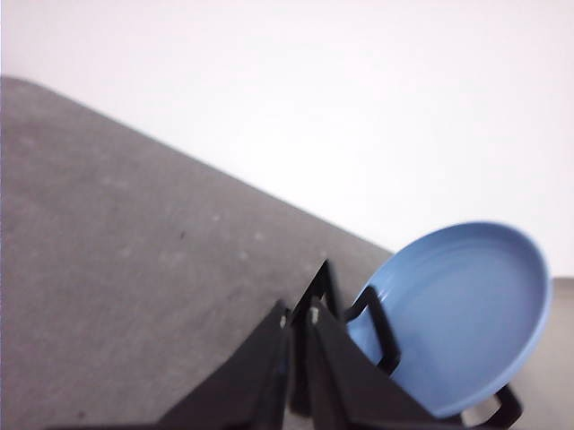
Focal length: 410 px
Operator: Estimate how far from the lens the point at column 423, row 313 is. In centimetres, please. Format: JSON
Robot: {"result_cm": 40.4}
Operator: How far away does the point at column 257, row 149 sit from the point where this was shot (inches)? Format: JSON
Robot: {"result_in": 28.8}
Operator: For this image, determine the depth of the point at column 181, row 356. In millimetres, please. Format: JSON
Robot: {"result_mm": 319}
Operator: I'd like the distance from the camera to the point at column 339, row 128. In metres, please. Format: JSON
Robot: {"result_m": 0.717}
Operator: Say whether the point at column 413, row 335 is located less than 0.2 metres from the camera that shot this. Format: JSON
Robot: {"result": false}
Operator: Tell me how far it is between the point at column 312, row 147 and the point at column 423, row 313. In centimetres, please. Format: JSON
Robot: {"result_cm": 40.7}
